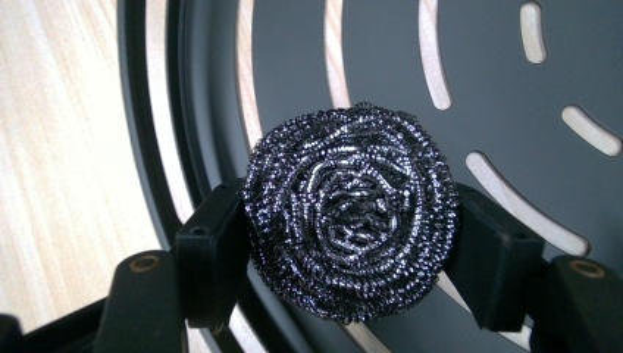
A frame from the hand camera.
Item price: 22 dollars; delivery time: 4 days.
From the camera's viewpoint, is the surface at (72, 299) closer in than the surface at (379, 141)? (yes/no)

No.

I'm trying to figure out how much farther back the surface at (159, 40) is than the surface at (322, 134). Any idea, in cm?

About 8.2 centimetres.

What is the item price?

The item price is 22 dollars.

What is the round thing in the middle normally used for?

It is normally used for scrubbing stubborn dirt off pots and pans.

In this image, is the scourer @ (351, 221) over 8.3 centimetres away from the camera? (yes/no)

No.

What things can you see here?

I can see a steel wool scourer, black gripper jaws, a dark grey piece with curved slots, and a pale wood-grain surface.

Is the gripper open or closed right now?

It is partly closed, with a jaw on either side of the metal scourer.

